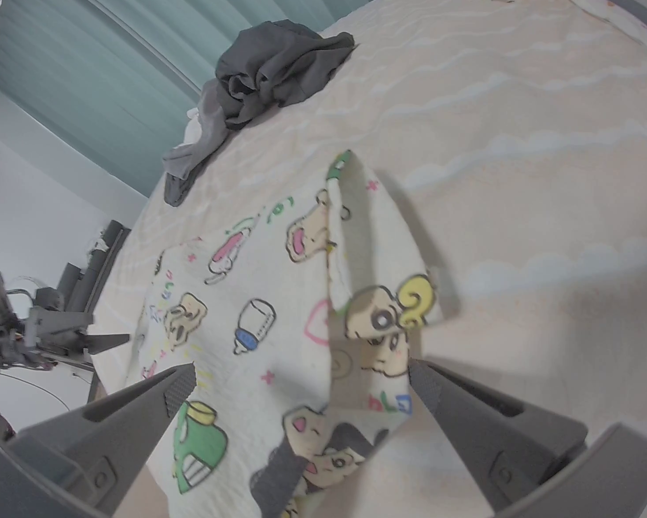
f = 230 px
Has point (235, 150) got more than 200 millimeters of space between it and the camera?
yes

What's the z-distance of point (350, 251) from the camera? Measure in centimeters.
The camera is 10.5 centimeters from point (350, 251).

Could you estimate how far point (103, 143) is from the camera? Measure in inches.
55.8 inches from the camera.

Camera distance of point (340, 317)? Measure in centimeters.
I'd say 9.9 centimeters.

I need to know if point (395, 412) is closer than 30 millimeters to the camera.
no

